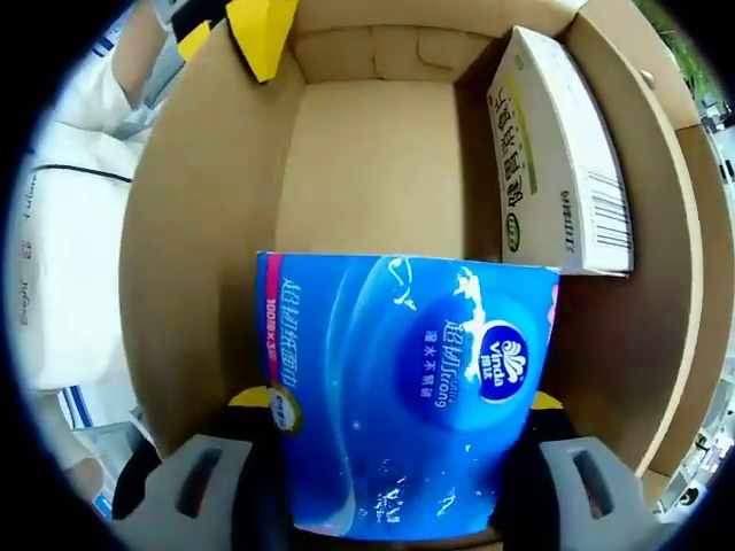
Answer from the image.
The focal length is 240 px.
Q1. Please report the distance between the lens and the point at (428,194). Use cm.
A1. 11.8 centimetres.

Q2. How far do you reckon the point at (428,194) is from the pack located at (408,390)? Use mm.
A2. 96 millimetres.

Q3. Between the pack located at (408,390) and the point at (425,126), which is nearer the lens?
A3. The pack located at (408,390).

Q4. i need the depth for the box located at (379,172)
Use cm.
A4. 11.8 centimetres.

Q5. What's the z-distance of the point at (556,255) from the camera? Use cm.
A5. 6.6 centimetres.

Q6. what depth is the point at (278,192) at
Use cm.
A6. 11.6 centimetres.

